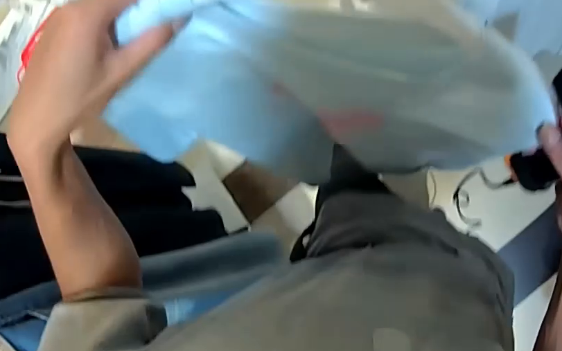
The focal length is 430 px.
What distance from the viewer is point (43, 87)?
0.230 m

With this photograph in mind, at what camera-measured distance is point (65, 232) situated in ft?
0.990

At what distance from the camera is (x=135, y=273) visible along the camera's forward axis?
0.396 metres

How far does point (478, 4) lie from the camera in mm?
309

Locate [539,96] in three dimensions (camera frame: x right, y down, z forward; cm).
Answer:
(18.1, -5.6, 25.4)

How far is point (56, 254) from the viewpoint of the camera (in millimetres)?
322

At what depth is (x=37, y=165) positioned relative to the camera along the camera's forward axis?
0.253 meters

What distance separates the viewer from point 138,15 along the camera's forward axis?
24.7 centimetres

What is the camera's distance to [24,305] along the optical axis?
440mm

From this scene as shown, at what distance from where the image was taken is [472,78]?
272 mm
